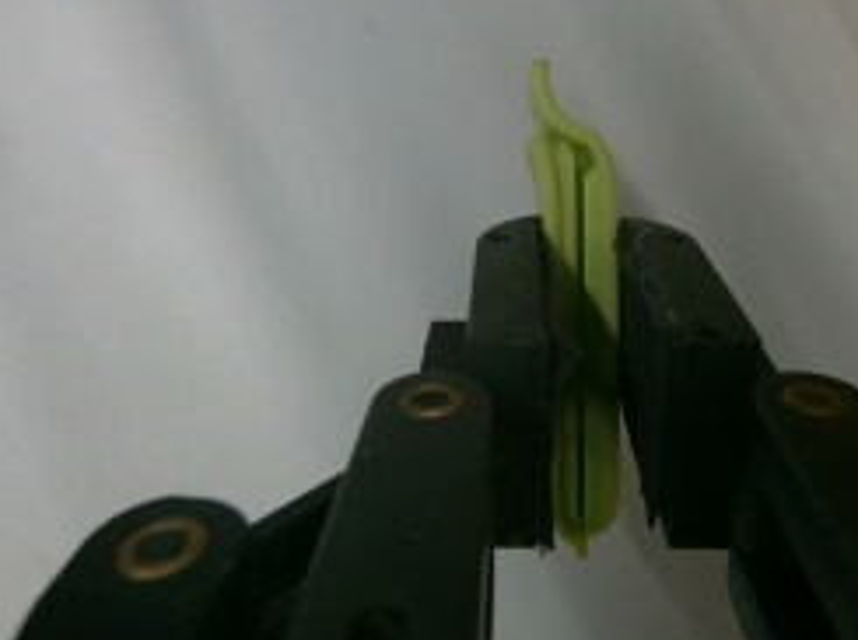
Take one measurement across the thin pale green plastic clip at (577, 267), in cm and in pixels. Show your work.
Real span ≈ 4.7 cm
Endpoints: (567, 122), (598, 533)
Span in pixels = √((598 - 567)² + (533 - 122)²) = 412 px
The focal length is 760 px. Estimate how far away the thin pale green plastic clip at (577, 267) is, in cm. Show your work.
Depth = focal length × real span / span in pixels = 760 × 4.7 / 412 = 8.7 cm
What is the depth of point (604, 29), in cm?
15.8
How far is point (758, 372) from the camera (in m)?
0.075
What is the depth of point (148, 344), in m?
0.140
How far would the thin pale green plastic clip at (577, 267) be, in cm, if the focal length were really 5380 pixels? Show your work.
Depth = focal length × real span / span in pixels = 5380 × 4.7 / 412 = 61.4 cm
